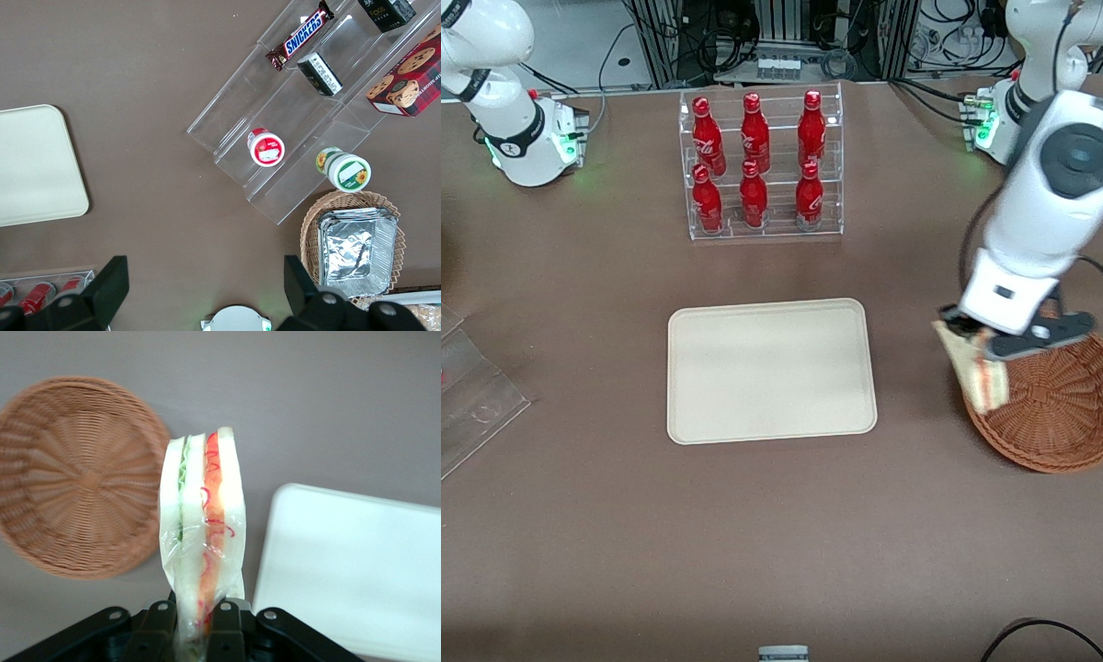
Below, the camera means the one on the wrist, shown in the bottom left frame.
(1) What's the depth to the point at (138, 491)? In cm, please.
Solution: Roughly 42.5cm
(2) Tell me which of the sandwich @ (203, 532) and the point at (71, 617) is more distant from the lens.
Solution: The point at (71, 617)
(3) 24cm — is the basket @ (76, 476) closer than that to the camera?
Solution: No
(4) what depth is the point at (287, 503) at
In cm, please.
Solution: Roughly 43.8cm
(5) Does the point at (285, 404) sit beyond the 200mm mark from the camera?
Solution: Yes
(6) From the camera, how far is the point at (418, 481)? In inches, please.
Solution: Roughly 17.2in
